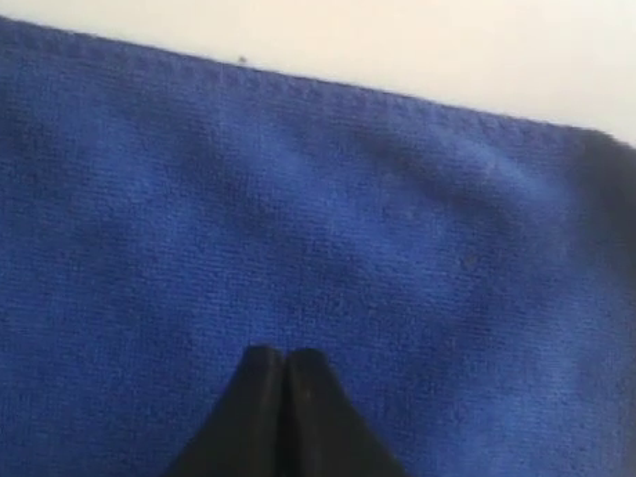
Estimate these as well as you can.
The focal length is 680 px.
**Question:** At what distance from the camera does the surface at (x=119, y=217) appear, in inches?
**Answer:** ~5.7 in

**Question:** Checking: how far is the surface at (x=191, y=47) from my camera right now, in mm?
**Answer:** ~148 mm

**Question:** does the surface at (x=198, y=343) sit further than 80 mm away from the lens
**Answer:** yes

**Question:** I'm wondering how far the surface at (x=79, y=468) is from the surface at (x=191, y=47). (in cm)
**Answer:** ~9.5 cm

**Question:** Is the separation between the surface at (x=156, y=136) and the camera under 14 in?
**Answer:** yes

